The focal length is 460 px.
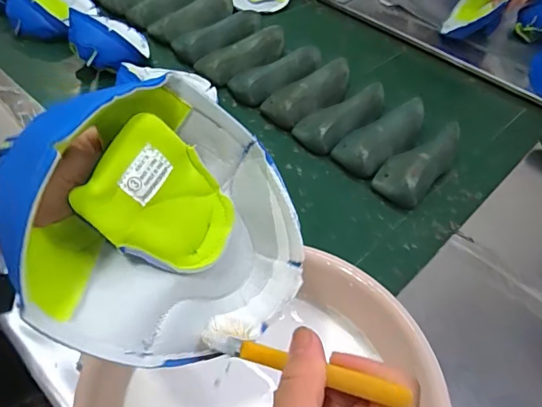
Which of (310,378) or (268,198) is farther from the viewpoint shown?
(268,198)

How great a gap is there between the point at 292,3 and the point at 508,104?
61.1 cm

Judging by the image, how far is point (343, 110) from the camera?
866 mm

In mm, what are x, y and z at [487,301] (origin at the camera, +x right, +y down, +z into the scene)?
(292, 132, 618)

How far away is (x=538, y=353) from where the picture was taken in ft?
1.861

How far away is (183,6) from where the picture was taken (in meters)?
1.077

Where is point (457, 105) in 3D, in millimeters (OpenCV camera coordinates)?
(422, -223, 1041)

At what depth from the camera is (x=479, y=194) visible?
799mm

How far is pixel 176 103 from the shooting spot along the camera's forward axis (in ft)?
1.026

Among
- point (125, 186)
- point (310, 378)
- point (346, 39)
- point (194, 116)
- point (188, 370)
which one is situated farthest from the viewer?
point (346, 39)

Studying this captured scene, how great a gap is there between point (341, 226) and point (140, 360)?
49.3cm

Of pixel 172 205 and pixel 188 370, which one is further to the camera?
pixel 188 370

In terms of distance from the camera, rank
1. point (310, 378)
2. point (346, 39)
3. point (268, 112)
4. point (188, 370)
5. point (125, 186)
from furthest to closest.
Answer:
point (346, 39), point (268, 112), point (188, 370), point (125, 186), point (310, 378)

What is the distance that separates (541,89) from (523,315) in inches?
26.40

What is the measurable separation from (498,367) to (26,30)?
1086mm

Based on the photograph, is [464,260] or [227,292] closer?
[227,292]

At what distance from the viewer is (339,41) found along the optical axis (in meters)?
1.176

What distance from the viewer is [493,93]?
1.046 m

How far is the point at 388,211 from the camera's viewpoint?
76.4 centimetres

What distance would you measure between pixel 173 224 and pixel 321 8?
3.598ft

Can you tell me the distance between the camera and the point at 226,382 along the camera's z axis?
443 millimetres

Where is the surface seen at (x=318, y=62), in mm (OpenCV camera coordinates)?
(103, -305, 994)

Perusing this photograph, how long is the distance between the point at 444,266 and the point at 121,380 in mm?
465
